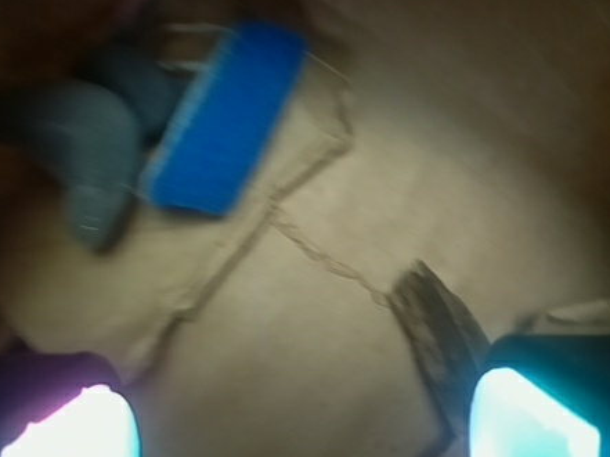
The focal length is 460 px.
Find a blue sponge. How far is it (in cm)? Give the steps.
Position in the image: (201, 168)
Opposite edges: (181, 207), (272, 25)
Span in the image = √((272 − 181)² + (207 − 25)²) = 203 px
Actual span ≈ 6.7 cm
Distance = focal length × actual span / span in the image = 460 × 6.7 / 203 = 15.2 cm
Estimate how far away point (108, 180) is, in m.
0.141
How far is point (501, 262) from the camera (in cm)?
16.1
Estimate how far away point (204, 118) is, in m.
0.145
